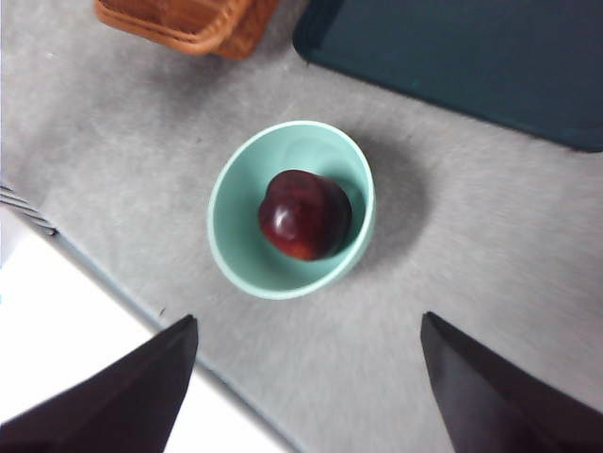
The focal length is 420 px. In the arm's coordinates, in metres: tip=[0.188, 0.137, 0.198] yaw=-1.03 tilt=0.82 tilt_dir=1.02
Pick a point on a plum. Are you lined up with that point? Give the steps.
Plum: at (303, 212)
Spot straight below the gripper: (429, 353)
Gap right in the image: about -0.057 m
Gap up in the image: about 0.081 m
Image right, in the arm's axes = (cos(yaw), sin(yaw)) = (cos(-1.03), sin(-1.03)) = (0.515, -0.857)
Image up, in the arm's axes = (-sin(yaw), cos(yaw)) = (0.857, 0.515)
Move = gap right * image right + gap up * image up = -0.057 * (0.515, -0.857) + 0.081 * (0.857, 0.515) = (0.040, 0.091) m
New position = tip + move = (0.188, 0.137) + (0.040, 0.091) = (0.228, 0.228) m
Distance to move = sqrt(0.040^2 + 0.091^2) = 0.099 m
Lined up (within 0.02 m)? 0.099 >= 0.02, so no
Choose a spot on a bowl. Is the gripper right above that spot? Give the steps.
Bowl: at (231, 226)
Spot straight below the gripper: (429, 353)
Gap right in the image: about -0.129 m
Gap up in the image: about 0.089 m
Image right, in the arm's axes = (cos(yaw), sin(yaw)) = (cos(-1.03), sin(-1.03)) = (0.515, -0.857)
Image up, in the arm's axes = (-sin(yaw), cos(yaw)) = (0.857, 0.515)
Move = gap right * image right + gap up * image up = -0.129 * (0.515, -0.857) + 0.089 * (0.857, 0.515) = (0.010, 0.156) m
New position = tip + move = (0.188, 0.137) + (0.010, 0.156) = (0.198, 0.293) m
Distance to move = sqrt(0.010^2 + 0.156^2) = 0.156 m
Lined up (within 0.02 m)? 0.156 >= 0.02, so no
